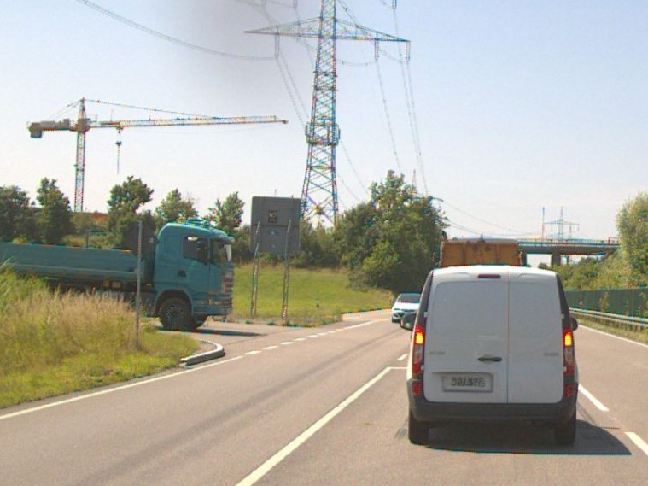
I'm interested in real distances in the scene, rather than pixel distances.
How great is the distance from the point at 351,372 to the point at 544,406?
43.4 feet

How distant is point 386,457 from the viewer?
42.3 feet

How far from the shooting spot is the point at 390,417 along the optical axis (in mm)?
17021

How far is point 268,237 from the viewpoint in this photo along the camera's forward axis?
6562 cm

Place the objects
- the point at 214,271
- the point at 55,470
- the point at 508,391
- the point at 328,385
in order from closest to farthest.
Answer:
the point at 55,470
the point at 508,391
the point at 328,385
the point at 214,271

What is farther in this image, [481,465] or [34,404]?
[34,404]

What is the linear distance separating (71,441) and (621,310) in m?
53.1

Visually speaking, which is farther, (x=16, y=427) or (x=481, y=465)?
(x=16, y=427)

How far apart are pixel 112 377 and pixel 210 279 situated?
74.2ft

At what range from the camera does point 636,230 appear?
77.5 metres

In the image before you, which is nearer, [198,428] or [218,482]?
[218,482]

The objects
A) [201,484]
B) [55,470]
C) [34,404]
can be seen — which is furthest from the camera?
[34,404]

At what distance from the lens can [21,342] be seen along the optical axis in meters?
26.1

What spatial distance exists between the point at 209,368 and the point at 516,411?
15184 mm

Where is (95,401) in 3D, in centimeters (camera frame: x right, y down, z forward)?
(-308, 207, 1927)

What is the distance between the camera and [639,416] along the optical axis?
1731 cm

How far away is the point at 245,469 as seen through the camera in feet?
39.5

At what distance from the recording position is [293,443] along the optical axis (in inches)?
551

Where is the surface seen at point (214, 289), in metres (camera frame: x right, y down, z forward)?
(-3.55, 1.46, 46.19)

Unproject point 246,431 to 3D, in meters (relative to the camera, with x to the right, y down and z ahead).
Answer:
(-0.85, 1.98, 15.33)

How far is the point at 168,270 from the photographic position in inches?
1827

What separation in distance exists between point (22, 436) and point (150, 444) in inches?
63.4

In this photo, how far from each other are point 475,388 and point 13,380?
379 inches
